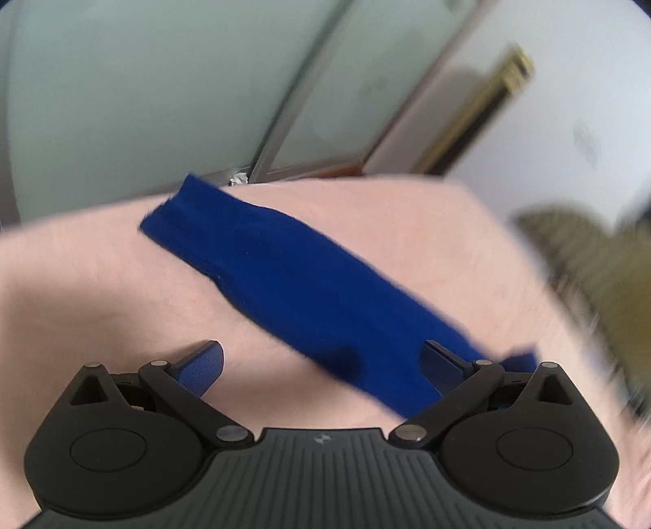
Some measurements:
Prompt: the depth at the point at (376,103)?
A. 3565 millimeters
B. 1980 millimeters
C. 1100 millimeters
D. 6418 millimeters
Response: C.

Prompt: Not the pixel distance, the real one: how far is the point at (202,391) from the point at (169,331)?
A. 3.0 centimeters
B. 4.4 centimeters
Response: B.

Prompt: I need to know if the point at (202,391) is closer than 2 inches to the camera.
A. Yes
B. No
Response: B.

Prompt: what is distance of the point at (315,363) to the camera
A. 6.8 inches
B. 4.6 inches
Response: A.

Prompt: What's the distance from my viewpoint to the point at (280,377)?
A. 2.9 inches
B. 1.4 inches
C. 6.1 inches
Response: C.

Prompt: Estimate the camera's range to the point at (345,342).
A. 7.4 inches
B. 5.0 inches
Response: A.

